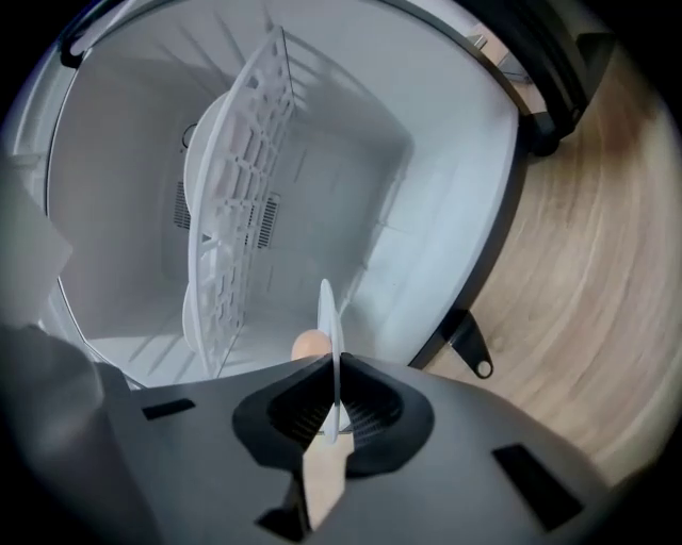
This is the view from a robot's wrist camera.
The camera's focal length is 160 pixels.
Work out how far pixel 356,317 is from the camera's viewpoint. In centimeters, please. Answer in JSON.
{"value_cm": 20.1}
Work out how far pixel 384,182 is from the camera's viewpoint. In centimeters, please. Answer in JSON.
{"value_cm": 21.9}
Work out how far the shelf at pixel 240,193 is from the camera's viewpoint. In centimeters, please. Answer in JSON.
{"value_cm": 13.9}
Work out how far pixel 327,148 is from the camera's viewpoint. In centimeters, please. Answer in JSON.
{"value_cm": 20.7}
